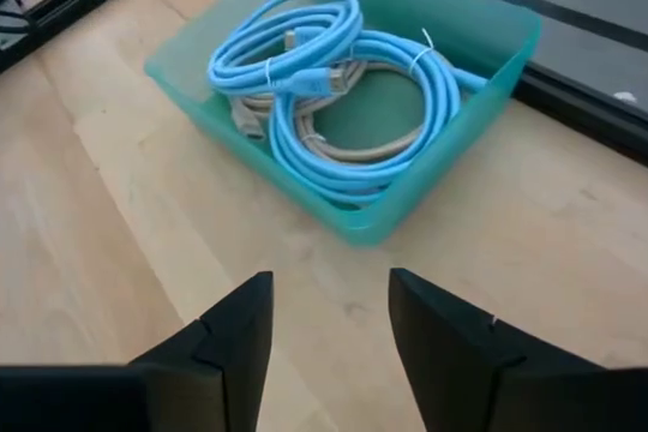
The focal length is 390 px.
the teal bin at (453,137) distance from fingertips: 17.3 centimetres
